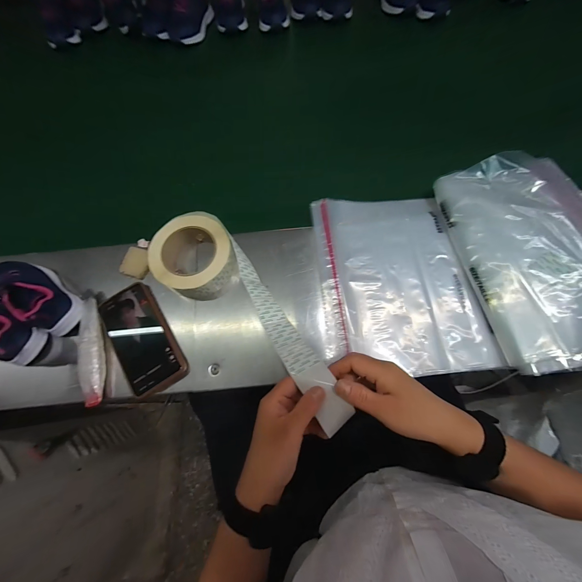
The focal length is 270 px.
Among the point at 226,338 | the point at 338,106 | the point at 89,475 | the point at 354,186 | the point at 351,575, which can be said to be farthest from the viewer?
the point at 354,186

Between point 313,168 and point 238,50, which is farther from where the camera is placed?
point 313,168

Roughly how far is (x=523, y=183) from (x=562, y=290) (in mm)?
174

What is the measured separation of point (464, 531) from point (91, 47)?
1105mm

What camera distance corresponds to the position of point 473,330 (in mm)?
377

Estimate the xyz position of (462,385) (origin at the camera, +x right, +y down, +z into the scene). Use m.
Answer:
(0.577, 0.319, 0.913)

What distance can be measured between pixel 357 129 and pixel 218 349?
0.74 metres

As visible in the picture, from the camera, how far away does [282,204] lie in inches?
35.57

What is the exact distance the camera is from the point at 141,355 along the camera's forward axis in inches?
14.99

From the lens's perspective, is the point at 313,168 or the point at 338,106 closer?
the point at 338,106

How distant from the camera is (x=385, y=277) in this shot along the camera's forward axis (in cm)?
41.2

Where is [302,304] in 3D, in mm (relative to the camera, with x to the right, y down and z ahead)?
(17, 20, 399)

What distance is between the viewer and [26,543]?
0.49m

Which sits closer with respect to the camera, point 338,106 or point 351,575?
point 351,575

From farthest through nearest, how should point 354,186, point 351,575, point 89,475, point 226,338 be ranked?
point 354,186 > point 89,475 > point 226,338 > point 351,575

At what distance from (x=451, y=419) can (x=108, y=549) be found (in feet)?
3.01

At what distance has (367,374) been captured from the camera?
28.5 centimetres

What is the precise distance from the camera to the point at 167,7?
600mm

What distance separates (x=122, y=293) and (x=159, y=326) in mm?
82

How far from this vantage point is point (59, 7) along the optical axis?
65.2 centimetres

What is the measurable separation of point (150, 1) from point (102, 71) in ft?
0.70

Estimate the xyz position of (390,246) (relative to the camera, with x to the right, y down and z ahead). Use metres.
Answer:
(0.155, -0.070, 0.426)

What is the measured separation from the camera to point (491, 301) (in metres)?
0.38
